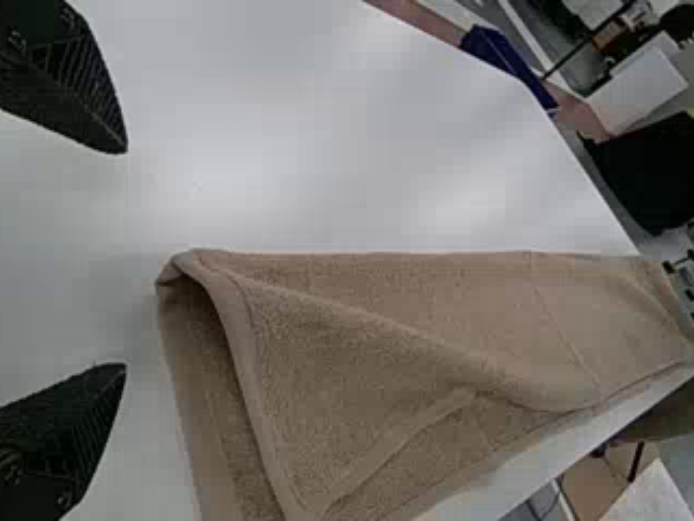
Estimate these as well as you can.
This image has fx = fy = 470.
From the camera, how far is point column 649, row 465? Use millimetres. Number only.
2095
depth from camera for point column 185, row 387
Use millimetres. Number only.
216
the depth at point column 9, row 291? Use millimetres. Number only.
187
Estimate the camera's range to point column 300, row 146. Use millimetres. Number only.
377
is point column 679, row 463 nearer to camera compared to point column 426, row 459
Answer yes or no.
No
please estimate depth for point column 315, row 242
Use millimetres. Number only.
329
